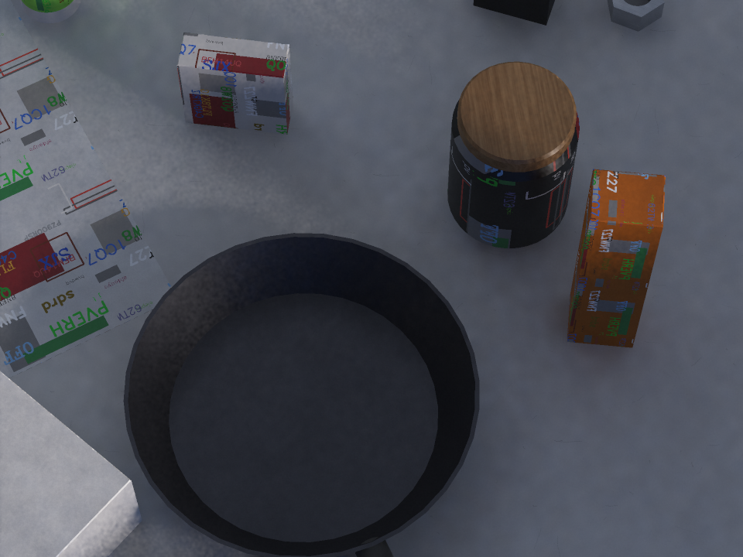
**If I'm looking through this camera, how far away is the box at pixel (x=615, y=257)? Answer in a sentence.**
From where the picture was taken, the box at pixel (x=615, y=257) is about 1.44 m away.

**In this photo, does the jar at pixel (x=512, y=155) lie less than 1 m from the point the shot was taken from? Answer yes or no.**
no

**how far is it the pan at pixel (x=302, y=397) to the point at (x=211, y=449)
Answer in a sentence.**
Measured point to point, the pan at pixel (x=302, y=397) and the point at (x=211, y=449) are 0.07 m apart.

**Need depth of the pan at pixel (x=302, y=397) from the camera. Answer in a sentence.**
Relative to the camera, the pan at pixel (x=302, y=397) sits at a depth of 1.54 m.

